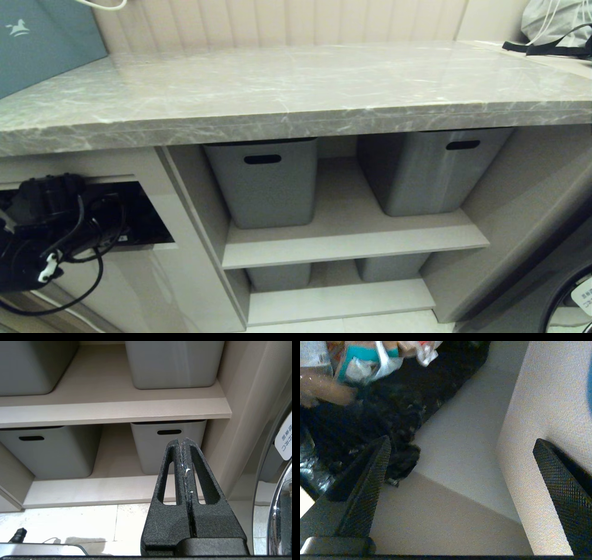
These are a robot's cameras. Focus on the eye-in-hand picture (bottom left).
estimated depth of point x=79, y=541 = 0.704 meters
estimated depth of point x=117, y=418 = 0.466 meters
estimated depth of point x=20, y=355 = 0.465 meters
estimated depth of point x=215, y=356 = 0.442 meters
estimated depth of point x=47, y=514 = 0.780 meters
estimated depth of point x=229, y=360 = 0.428 meters
